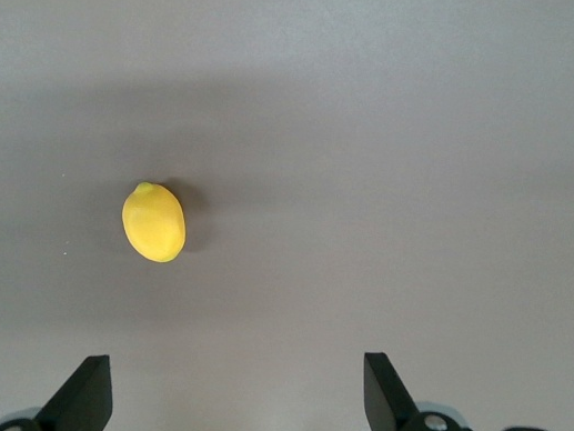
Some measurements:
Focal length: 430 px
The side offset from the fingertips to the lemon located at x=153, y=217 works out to 0.104 m left.
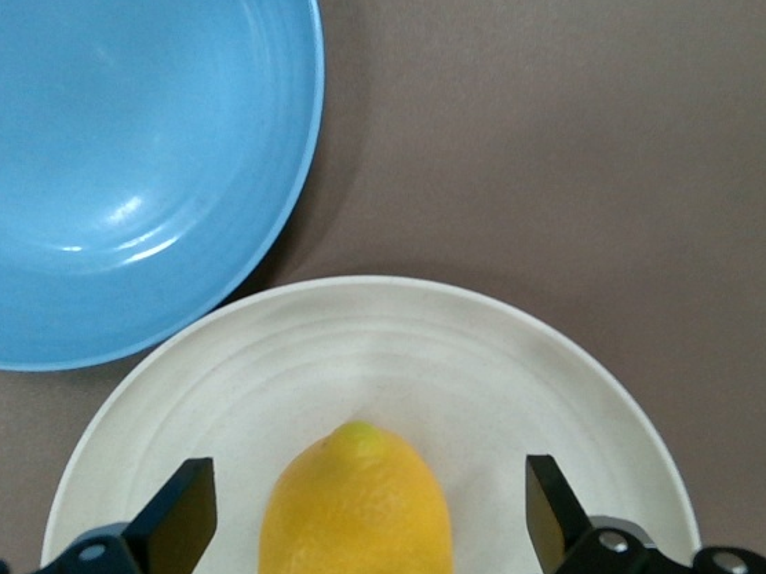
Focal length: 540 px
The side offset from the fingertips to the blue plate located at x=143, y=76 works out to 0.083 m left.
